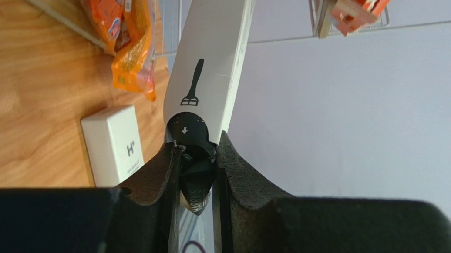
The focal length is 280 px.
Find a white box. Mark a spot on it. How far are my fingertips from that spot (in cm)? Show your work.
Where the fingertips would meet: pixel (198, 137), depth: about 14.9 cm
White box: pixel (110, 127), depth: about 28.3 cm
Ahead = object depth - fingertip depth = 28.3 - 14.9 = 13.4 cm
Right of the fingertips: about -8.9 cm
Down from the fingertips: about 0.7 cm
Total distance = sqrt(ahead^2 + right^2 + down^2) = sqrt(13.4^2 + (-8.9)^2 + 0.7^2) = 16.1 cm
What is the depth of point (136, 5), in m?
0.322
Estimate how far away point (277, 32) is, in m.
0.553
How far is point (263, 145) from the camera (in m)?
0.613
